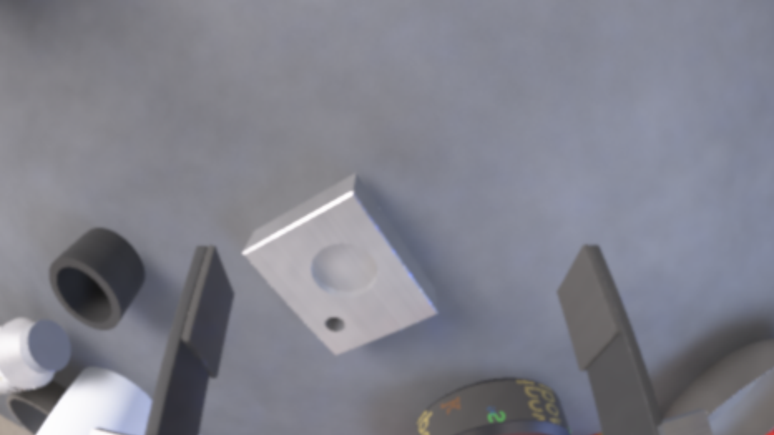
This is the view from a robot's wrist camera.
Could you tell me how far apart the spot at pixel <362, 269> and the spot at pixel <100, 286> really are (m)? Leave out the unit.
0.13

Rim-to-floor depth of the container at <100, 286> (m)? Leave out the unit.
0.02

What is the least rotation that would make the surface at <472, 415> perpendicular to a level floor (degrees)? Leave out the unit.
0

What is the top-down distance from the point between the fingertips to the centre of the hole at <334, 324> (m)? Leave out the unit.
0.06

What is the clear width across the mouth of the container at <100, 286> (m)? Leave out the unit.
0.03

